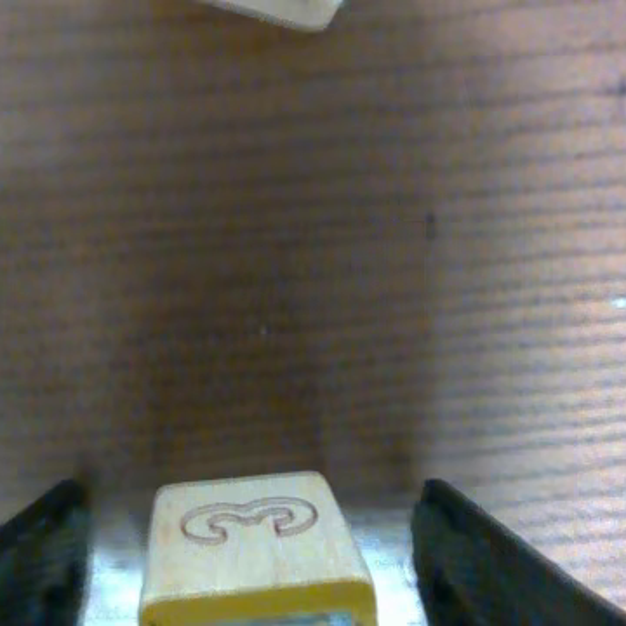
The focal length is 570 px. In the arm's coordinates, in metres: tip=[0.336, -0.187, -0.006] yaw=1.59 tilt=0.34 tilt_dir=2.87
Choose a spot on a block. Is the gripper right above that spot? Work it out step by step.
Block: at (253, 553)
Going straight down, the gripper lands at: (238, 513)
Gap right in the picture ≈ 0.000 m
Gap up in the picture ≈ 0.003 m
Picture right, in the arm's axes = (cos(yaw), sin(yaw)) = (cos(1.59), sin(1.59)) = (-0.019, 1.000)
Picture up, in the arm's axes = (-sin(yaw), cos(yaw)) = (-1.000, -0.019)
Move = gap right · picture right + gap up · picture up = 0.000 · (-0.019, 1.000) + 0.003 · (-1.000, -0.019) = (-0.003, 0.000) m
Goal = tip + move = (0.336, -0.187) + (-0.003, 0.000) = (0.333, -0.187) m
Length of the move = √((-0.003)² + 0.000²) = 0.003 m
Lined up (within 0.02 m)? 0.003 < 0.02, so yes
